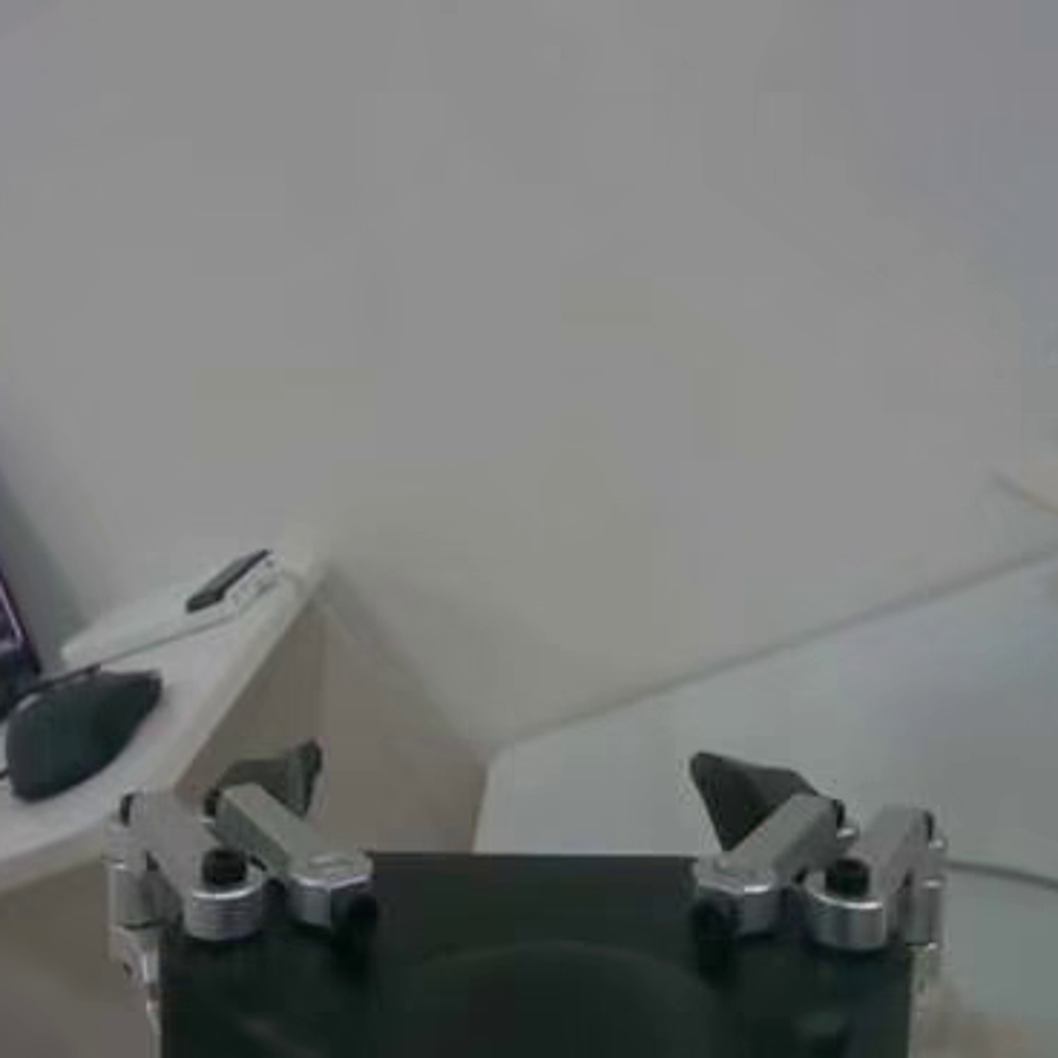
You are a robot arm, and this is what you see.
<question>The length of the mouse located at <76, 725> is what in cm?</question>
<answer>Approximately 9.1 centimeters.</answer>
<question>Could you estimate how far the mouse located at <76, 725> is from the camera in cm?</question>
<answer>Approximately 49.1 centimeters.</answer>
